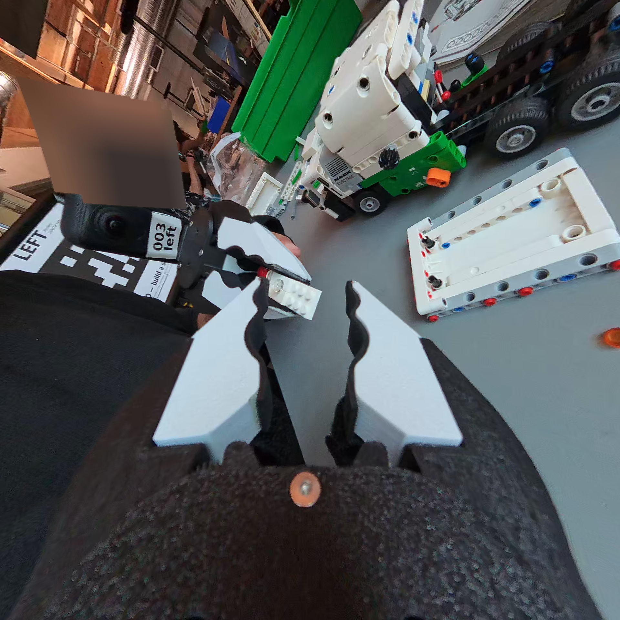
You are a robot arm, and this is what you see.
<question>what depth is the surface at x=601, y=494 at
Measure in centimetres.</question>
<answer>9.6 centimetres.</answer>
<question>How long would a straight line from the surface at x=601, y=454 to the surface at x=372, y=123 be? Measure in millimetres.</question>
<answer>196 millimetres.</answer>
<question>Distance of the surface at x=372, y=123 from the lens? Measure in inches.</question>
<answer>6.4 inches.</answer>
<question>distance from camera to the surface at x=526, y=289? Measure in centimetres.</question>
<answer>13.0 centimetres.</answer>
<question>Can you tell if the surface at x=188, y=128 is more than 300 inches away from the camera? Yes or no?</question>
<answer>No.</answer>
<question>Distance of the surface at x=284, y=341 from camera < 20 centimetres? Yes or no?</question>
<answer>No.</answer>
